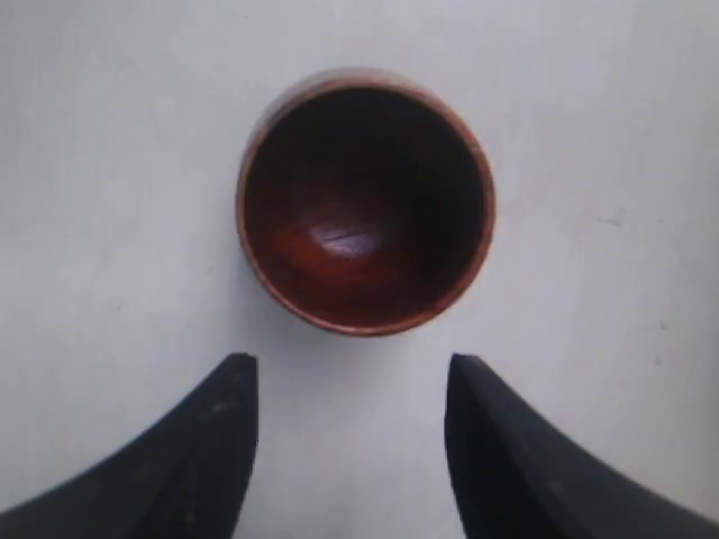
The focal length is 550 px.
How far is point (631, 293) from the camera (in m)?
0.229
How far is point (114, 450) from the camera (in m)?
0.235
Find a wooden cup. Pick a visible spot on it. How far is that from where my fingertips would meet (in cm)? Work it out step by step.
Where the fingertips would meet: pixel (355, 392), depth ~ 12.0 cm
Wooden cup: pixel (365, 207), depth ~ 20.3 cm
Forward = object depth - fingertip depth = 20.3 - 12.0 = 8.3 cm
Right of the fingertips ~ 0.3 cm
Down from the fingertips ~ -4.6 cm
Straight-line distance = sqrt(forward**2 + right**2 + down**2) = sqrt(8.3**2 + 0.3**2 + (-4.6)**2) = 9.5 cm
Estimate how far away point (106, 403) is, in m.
0.230
